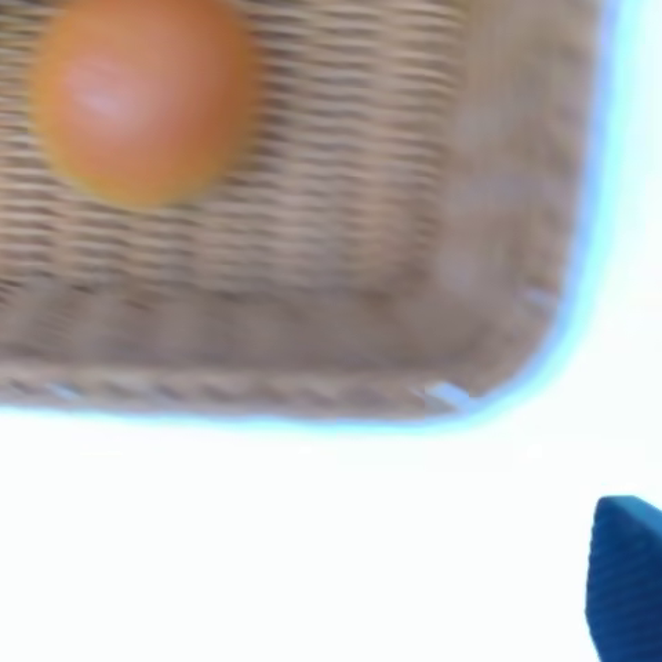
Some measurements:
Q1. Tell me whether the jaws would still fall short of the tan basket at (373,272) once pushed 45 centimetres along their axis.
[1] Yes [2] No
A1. 2

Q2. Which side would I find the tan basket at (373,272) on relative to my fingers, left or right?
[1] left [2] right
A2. 2

